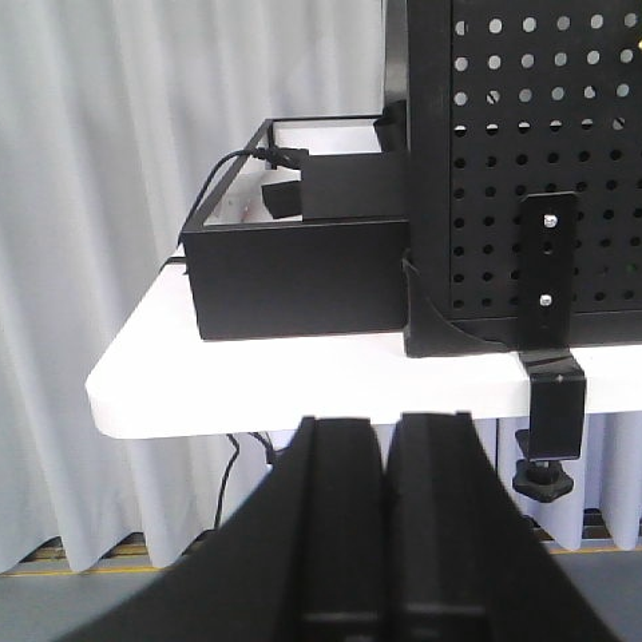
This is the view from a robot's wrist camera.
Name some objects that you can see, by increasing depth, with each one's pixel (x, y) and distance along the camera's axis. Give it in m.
- black clamp: [547, 221], 0.348 m
- black open box: [335, 266], 0.392 m

